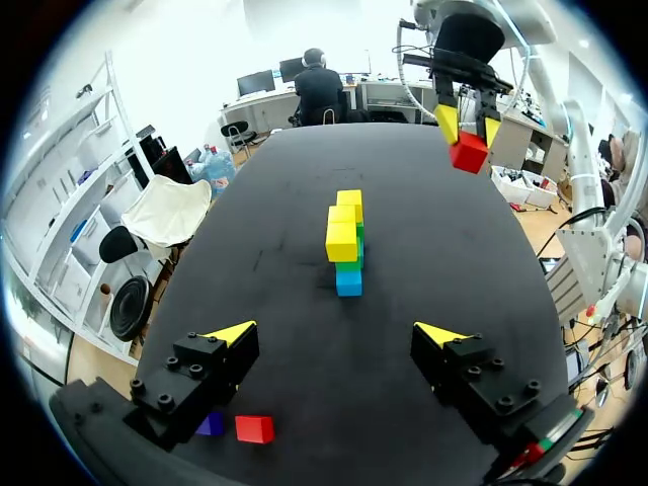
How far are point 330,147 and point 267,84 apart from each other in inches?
113.26

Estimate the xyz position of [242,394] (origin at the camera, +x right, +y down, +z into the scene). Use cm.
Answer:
(-11.0, 17.6, 19.4)

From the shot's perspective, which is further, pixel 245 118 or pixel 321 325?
pixel 245 118

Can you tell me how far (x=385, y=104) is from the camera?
7.045ft

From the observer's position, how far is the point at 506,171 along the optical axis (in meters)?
1.42

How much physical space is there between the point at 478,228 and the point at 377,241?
0.20 metres

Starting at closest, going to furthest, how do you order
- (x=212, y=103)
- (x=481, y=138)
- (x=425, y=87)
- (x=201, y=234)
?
(x=481, y=138) < (x=201, y=234) < (x=425, y=87) < (x=212, y=103)

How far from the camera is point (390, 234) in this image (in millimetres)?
333

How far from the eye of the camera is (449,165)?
0.46 m

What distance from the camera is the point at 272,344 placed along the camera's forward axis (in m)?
0.24

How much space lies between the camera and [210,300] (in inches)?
11.16

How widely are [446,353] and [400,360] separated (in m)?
0.17

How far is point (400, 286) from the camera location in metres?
0.27

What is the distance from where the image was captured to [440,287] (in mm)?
262

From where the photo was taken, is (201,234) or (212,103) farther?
(212,103)

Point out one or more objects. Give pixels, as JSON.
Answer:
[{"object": "small purple cube", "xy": [211, 424]}, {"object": "loose red cube", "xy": [255, 428]}]

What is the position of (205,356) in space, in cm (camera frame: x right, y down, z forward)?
(-4.7, 4.0, 5.9)

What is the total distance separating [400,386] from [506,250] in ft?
0.94
